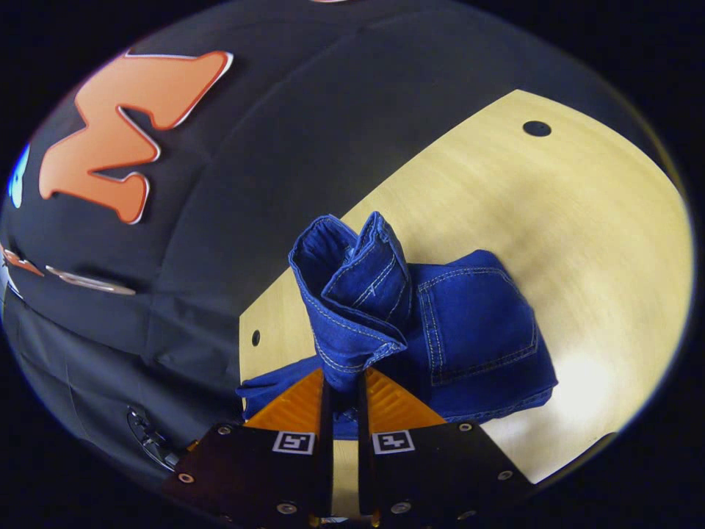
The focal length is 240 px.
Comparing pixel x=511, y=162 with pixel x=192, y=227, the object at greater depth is pixel x=192, y=227.
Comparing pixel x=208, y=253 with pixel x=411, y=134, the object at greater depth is pixel x=208, y=253.
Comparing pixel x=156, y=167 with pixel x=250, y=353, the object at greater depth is pixel x=250, y=353.
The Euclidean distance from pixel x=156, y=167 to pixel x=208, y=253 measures 260 mm.
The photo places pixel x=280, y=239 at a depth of 505 mm.
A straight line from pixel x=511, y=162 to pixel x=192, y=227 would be 575 mm long.
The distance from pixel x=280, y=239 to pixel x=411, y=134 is 372 mm.
